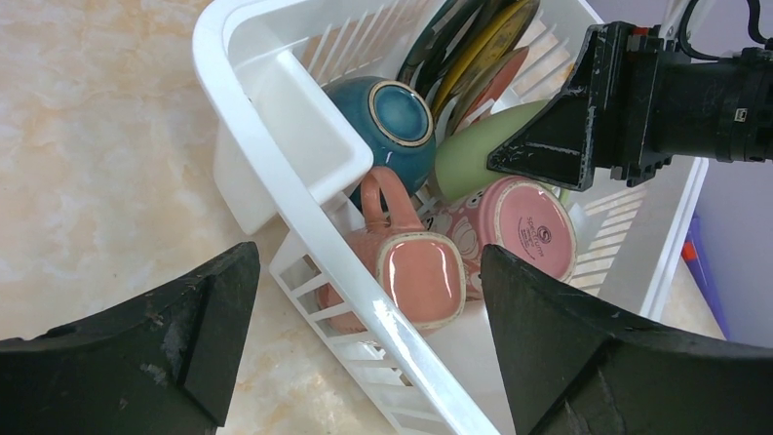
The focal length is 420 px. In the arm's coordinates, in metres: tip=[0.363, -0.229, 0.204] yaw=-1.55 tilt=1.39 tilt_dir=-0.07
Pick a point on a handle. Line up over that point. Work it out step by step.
Handle: at (381, 180)
Spot straight below the gripper: (246, 341)
Gap right in the image ≈ 0.048 m
Gap up in the image ≈ 0.083 m
Image right, in the arm's axes = (cos(yaw), sin(yaw)) = (cos(-1.55), sin(-1.55)) = (0.021, -1.000)
Image up, in the arm's axes = (-sin(yaw), cos(yaw)) = (1.000, 0.021)
Move = gap right * image right + gap up * image up = 0.048 * (0.021, -1.000) + 0.083 * (1.000, 0.021) = (0.084, -0.046) m
New position = tip + move = (0.363, -0.229) + (0.084, -0.046) = (0.447, -0.275) m
Length of the move = sqrt(0.084^2 + (-0.046)^2) = 0.096 m
Lined up before moving (within 0.02 m)? 0.096 >= 0.02, so no
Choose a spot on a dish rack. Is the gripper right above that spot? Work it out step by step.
Dish rack: at (324, 25)
Spot straight below the gripper: (246, 341)
Gap right in the image ≈ -0.002 m
Gap up in the image ≈ 0.185 m
Image right, in the arm's axes = (cos(yaw), sin(yaw)) = (cos(-1.55), sin(-1.55)) = (0.021, -1.000)
Image up, in the arm's axes = (-sin(yaw), cos(yaw)) = (1.000, 0.021)
Move = gap right * image right + gap up * image up = -0.002 * (0.021, -1.000) + 0.185 * (1.000, 0.021) = (0.185, 0.006) m
New position = tip + move = (0.363, -0.229) + (0.185, 0.006) = (0.548, -0.223) m
Length of the move = sqrt(0.185^2 + 0.006^2) = 0.185 m
Lined up (within 0.02 m)? 0.185 >= 0.02, so no
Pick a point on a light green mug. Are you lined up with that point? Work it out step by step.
Light green mug: at (461, 176)
Spot straight below the gripper: (246, 341)
Gap right in the image ≈ 0.137 m
Gap up in the image ≈ 0.127 m
Image right, in the arm's axes = (cos(yaw), sin(yaw)) = (cos(-1.55), sin(-1.55)) = (0.021, -1.000)
Image up, in the arm's axes = (-sin(yaw), cos(yaw)) = (1.000, 0.021)
Move = gap right * image right + gap up * image up = 0.137 * (0.021, -1.000) + 0.127 * (1.000, 0.021) = (0.130, -0.134) m
New position = tip + move = (0.363, -0.229) + (0.130, -0.134) = (0.493, -0.363) m
Length of the move = sqrt(0.130^2 + (-0.134)^2) = 0.187 m
Lined up (within 0.02 m)? 0.187 >= 0.02, so no
